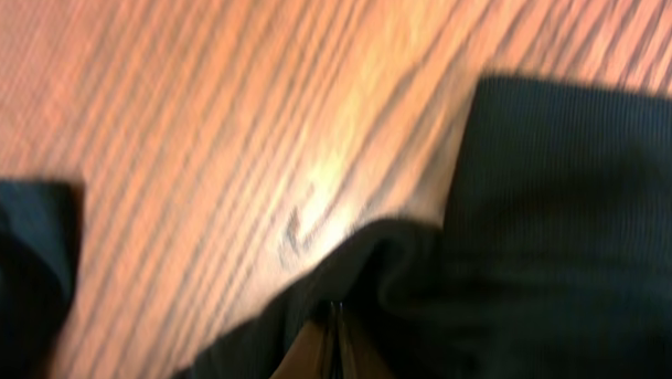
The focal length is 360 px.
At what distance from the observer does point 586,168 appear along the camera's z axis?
0.344 ft

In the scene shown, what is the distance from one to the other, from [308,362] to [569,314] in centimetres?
8.4

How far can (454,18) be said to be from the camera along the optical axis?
4.76 inches

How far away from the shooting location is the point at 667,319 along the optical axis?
0.10 meters

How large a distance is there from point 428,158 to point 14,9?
0.639 ft

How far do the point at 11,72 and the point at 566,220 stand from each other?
228mm

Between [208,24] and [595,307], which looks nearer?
[595,307]

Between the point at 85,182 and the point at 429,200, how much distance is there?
136mm

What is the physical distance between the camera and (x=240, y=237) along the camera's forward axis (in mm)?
130

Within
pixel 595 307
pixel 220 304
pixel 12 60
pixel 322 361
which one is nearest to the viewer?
pixel 322 361

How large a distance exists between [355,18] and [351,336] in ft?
0.35

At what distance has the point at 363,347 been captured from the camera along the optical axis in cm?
6.6

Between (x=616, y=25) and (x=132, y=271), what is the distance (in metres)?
0.19

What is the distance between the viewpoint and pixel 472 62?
0.12m

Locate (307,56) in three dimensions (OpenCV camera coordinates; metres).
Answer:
(-0.010, -0.048, 0.130)

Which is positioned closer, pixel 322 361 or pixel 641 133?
pixel 322 361

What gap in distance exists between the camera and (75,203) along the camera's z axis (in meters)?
0.15

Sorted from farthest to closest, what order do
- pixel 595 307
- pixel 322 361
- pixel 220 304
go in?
pixel 220 304 > pixel 595 307 > pixel 322 361

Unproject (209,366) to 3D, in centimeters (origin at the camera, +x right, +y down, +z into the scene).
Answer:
(-4.5, 6.3, 12.6)

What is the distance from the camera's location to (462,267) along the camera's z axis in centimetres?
11.0

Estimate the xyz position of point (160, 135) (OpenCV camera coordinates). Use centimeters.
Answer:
(-6.9, -2.1, 14.0)

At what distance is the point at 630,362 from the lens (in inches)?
4.02

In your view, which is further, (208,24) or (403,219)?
(208,24)
